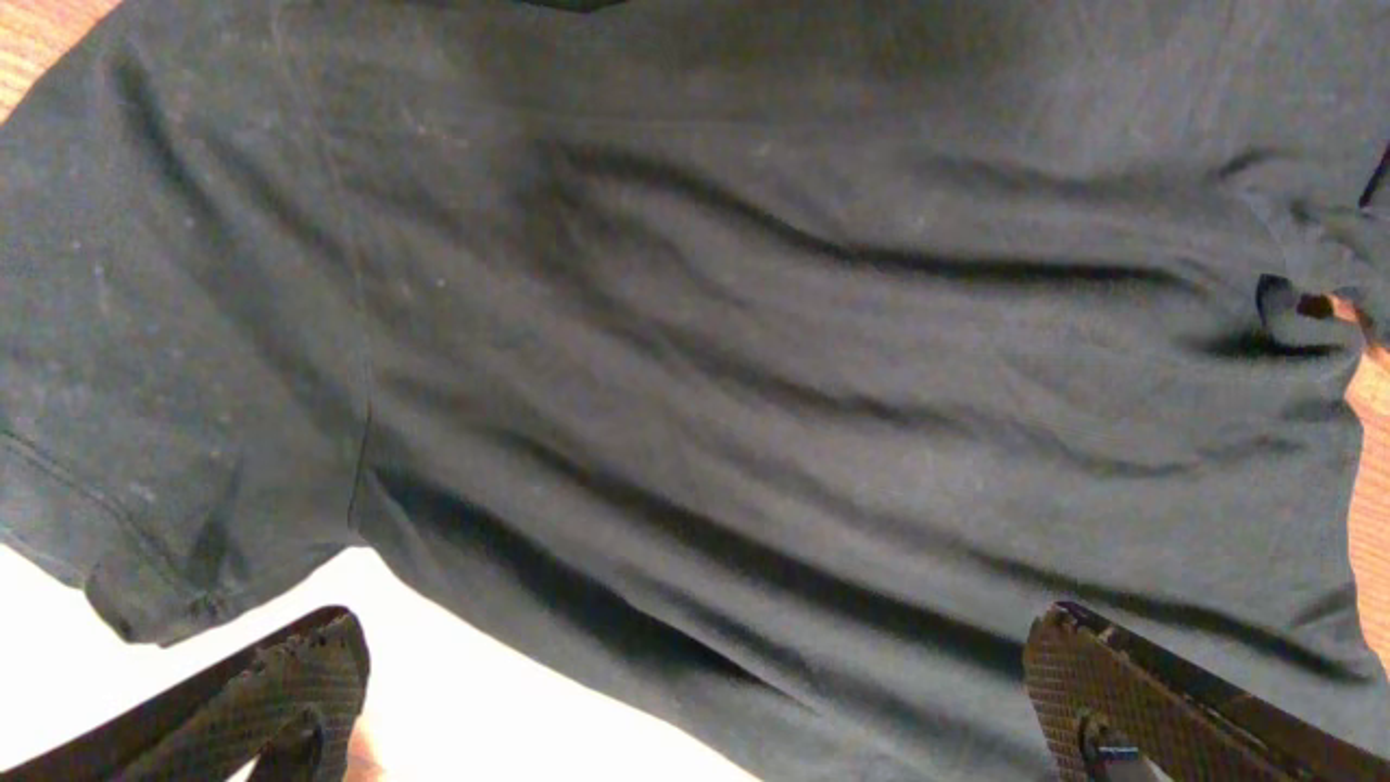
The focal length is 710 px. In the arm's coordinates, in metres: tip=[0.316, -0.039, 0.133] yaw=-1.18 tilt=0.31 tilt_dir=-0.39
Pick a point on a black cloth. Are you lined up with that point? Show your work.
Black cloth: at (746, 318)
Spot straight below the gripper: (602, 392)
Gap right in the picture ~ 0.048 m
Gap up in the picture ~ 0.025 m
Picture right, in the arm's axes = (cos(yaw), sin(yaw)) = (cos(-1.18), sin(-1.18)) = (0.381, -0.925)
Picture up, in the arm's axes = (-sin(yaw), cos(yaw)) = (0.925, 0.381)
Move = gap right * picture right + gap up * picture up = 0.048 * (0.381, -0.925) + 0.025 * (0.925, 0.381) = (0.041, -0.035) m
Goal = tip + move = (0.316, -0.039) + (0.041, -0.035) = (0.357, -0.074) m
Length of the move = sqrt(0.041**2 + (-0.035)**2) = 0.054 m
Lined up (within 0.02 m)? 0.054 >= 0.02, so no
